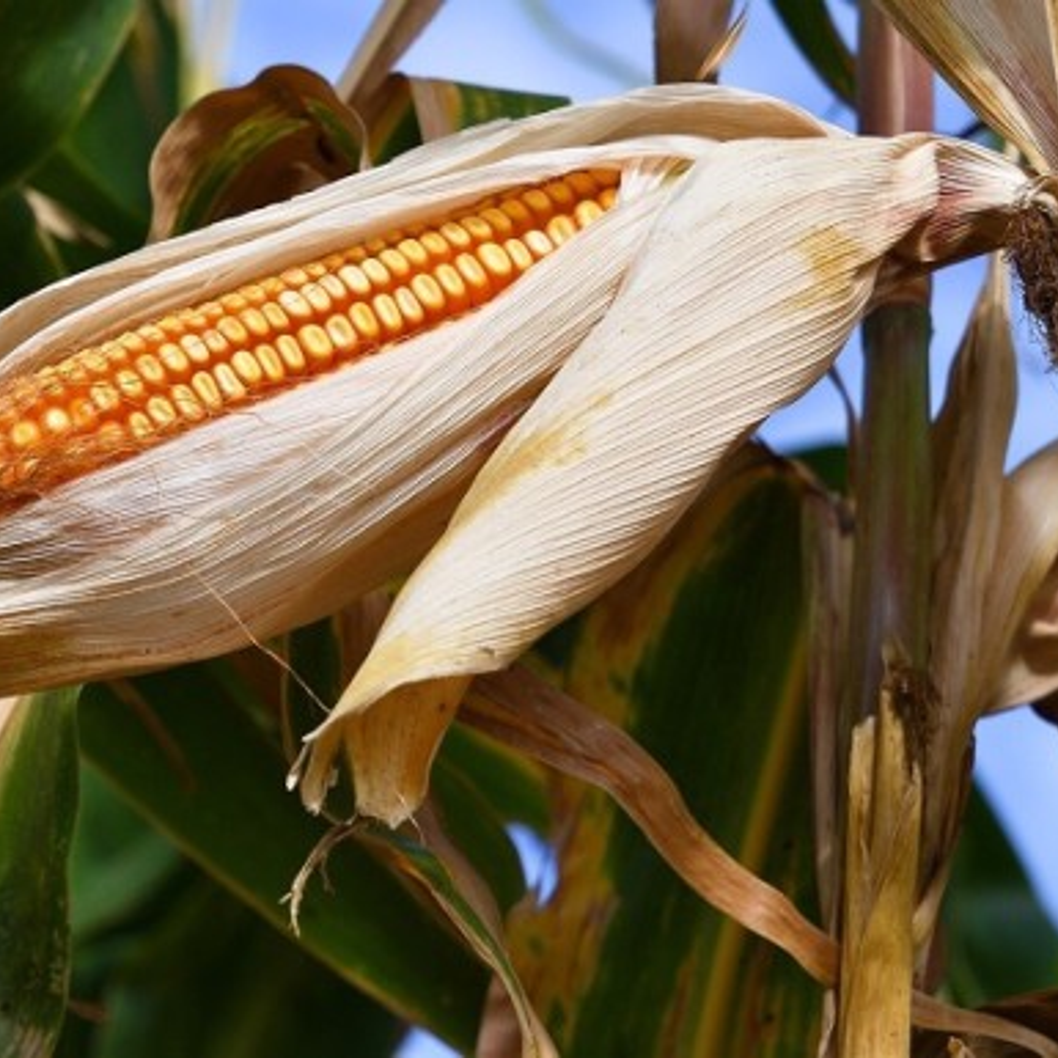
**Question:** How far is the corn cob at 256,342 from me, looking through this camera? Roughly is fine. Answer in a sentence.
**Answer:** That's 77 centimetres.

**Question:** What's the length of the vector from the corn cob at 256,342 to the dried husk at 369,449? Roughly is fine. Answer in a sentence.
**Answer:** The distance is about 3 centimetres.

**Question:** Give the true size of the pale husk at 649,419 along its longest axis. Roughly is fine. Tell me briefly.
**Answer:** Roughly 18 centimetres at its longest.

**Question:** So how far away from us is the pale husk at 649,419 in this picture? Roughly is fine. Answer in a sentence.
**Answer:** It's roughly 76 centimetres from the lens.

